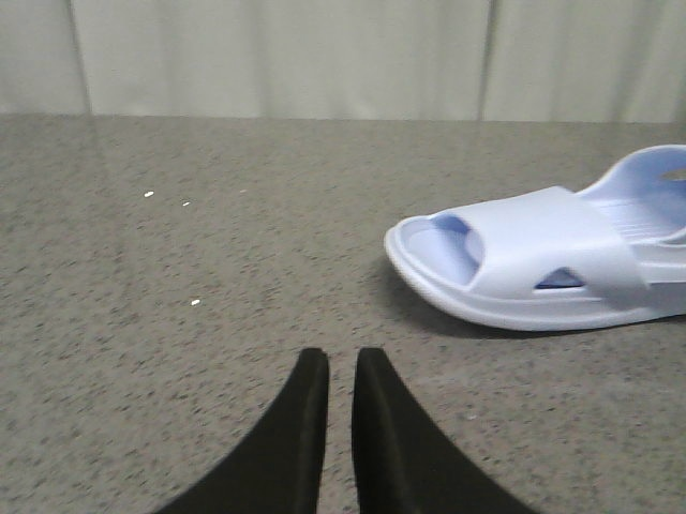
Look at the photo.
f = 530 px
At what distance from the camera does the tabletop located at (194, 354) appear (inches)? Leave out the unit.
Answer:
10.8
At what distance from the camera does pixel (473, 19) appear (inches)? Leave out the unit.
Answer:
22.8
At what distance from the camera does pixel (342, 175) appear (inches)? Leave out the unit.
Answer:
18.8
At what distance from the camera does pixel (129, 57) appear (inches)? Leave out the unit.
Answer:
21.5
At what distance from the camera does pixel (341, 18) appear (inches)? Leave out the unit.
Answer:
22.2
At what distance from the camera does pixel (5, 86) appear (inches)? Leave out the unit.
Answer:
21.5
